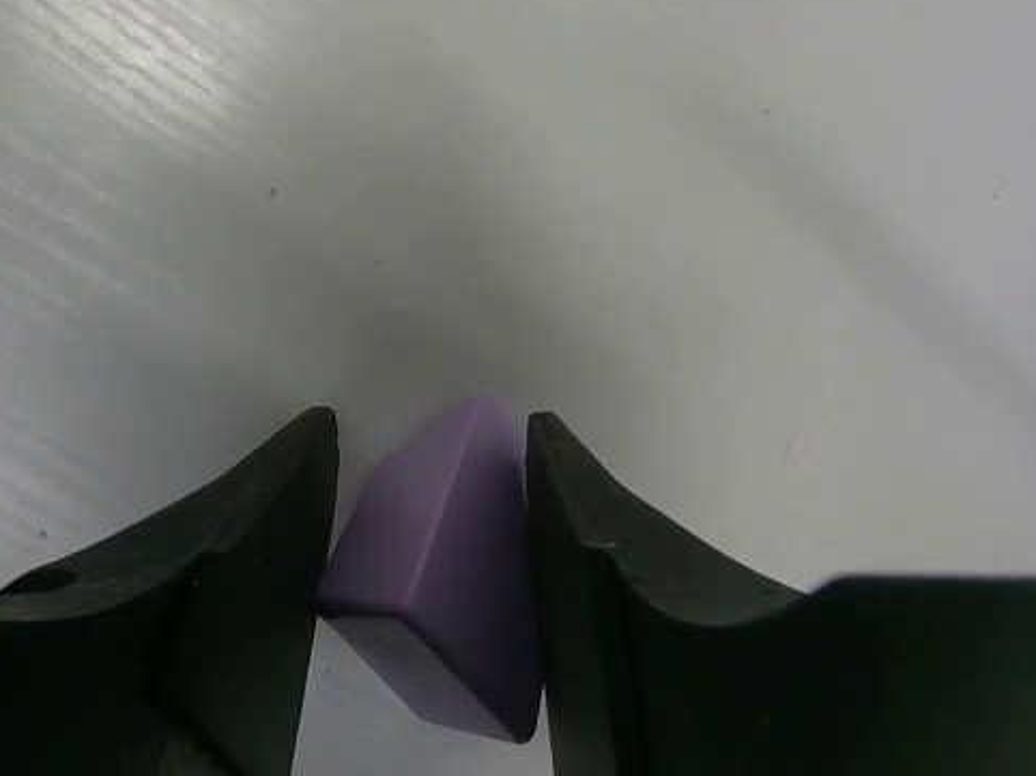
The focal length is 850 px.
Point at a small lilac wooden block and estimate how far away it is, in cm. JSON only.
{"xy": [426, 596], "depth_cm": 12.1}
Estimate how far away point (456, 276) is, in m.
0.151
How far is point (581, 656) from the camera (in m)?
0.078
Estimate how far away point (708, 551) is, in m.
0.085
